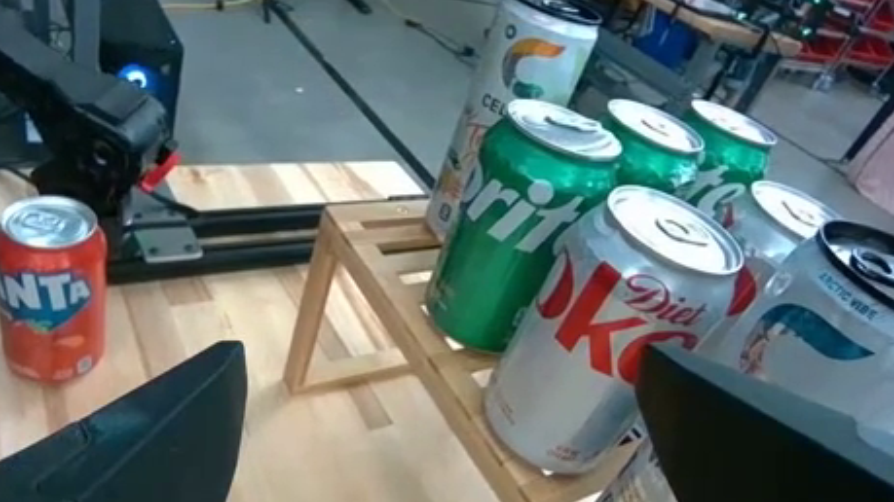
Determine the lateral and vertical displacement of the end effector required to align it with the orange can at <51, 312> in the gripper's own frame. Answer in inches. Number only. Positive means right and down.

-9.1, 4.4

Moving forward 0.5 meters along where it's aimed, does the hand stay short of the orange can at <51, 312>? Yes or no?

No.

